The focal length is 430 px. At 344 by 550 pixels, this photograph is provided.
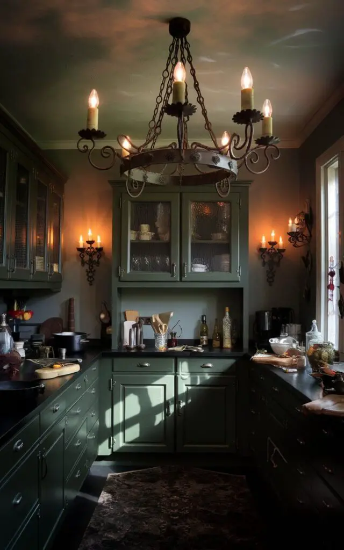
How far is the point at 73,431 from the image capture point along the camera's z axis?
254cm

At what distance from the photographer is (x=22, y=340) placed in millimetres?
3518

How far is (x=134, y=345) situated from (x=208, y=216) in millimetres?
1237

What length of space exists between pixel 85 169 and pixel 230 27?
2.09 metres

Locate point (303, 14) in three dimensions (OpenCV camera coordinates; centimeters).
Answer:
(64, -128, 209)

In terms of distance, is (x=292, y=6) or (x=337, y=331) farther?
(x=337, y=331)

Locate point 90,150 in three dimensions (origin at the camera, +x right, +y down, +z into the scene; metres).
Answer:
(-0.34, -0.52, 1.78)

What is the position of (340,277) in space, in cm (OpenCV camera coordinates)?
(109, 2, 277)

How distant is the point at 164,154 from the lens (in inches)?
70.1

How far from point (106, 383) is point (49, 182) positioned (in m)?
1.67

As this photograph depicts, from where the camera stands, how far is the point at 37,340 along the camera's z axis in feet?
10.8

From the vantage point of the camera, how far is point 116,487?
9.77ft

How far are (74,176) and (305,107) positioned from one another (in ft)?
6.80

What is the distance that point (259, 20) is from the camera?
214cm

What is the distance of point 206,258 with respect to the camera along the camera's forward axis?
3.57 metres

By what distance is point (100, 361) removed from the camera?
3361 millimetres

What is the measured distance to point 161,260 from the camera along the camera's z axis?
3.56m

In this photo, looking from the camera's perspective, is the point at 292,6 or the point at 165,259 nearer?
the point at 292,6

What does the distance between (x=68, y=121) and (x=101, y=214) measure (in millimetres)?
858

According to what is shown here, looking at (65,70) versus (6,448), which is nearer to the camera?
(6,448)

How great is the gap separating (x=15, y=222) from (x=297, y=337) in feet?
7.62

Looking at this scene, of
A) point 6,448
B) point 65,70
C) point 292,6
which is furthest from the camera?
point 65,70

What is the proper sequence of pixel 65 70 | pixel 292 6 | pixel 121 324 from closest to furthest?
1. pixel 292 6
2. pixel 65 70
3. pixel 121 324
